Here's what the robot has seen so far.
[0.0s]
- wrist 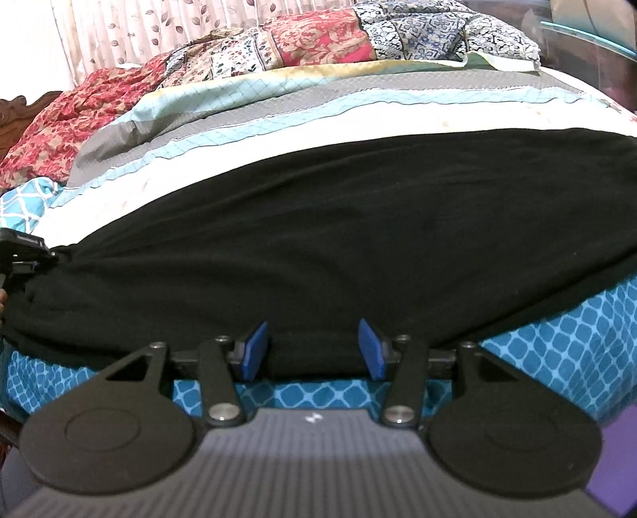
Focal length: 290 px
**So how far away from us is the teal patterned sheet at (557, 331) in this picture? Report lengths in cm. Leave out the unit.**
11.6

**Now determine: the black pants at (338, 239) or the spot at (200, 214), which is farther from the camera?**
spot at (200, 214)

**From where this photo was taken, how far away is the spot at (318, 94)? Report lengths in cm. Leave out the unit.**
52.1

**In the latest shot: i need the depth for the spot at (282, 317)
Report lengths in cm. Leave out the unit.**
16.8

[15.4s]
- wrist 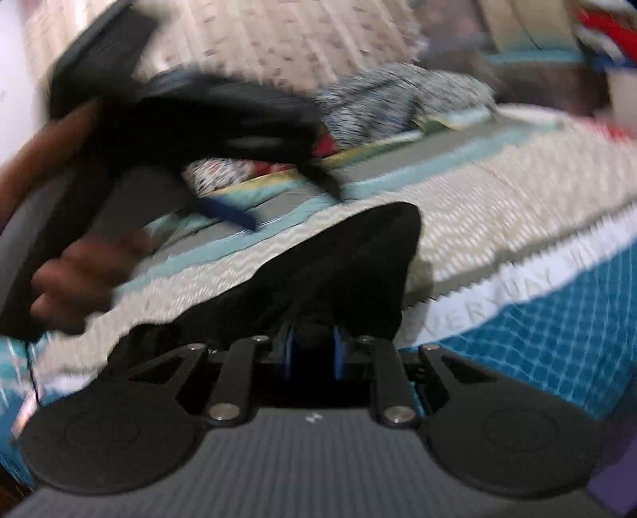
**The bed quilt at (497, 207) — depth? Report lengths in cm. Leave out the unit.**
29.0

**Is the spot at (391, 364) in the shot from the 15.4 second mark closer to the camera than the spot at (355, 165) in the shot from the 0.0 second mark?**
yes

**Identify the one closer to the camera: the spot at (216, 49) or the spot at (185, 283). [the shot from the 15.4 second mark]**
spot at (185, 283)

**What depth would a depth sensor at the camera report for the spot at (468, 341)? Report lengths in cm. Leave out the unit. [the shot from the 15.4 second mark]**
17.9

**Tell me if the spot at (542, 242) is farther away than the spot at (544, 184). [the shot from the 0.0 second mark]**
no

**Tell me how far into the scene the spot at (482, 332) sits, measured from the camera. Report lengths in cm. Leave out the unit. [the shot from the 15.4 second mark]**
17.9

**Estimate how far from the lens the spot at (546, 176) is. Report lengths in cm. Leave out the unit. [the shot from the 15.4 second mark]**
28.7

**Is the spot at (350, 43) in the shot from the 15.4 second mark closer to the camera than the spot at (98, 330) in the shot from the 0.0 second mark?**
no

